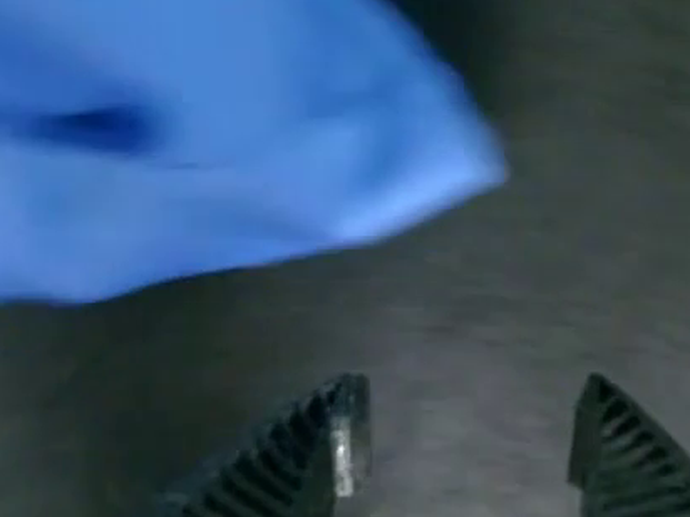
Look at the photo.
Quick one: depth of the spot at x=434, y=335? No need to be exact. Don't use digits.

eight inches

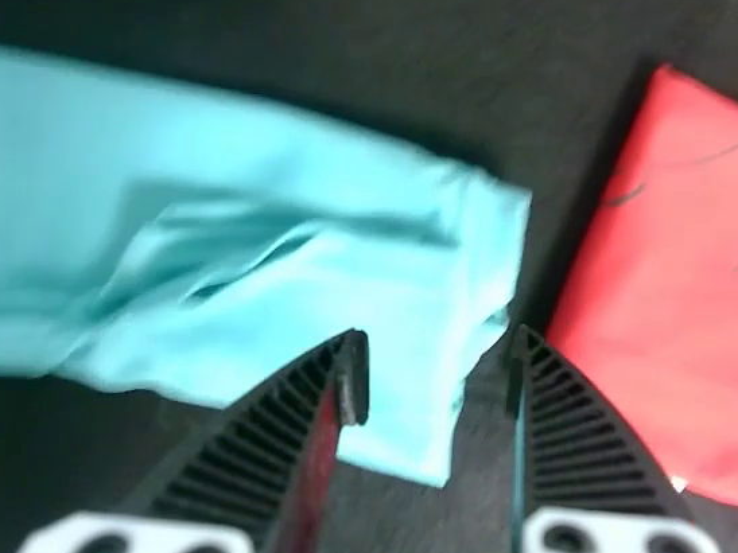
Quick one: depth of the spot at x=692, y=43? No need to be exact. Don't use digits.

ten inches

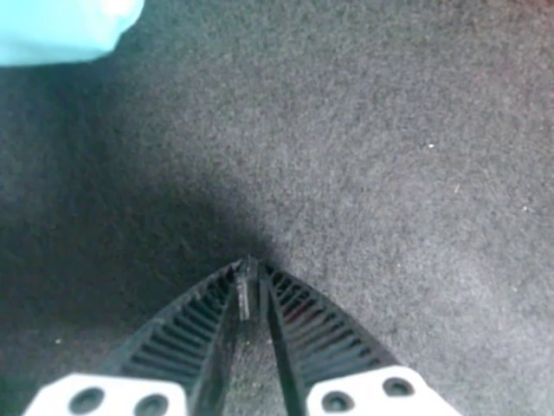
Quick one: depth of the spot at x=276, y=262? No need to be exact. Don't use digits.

six inches

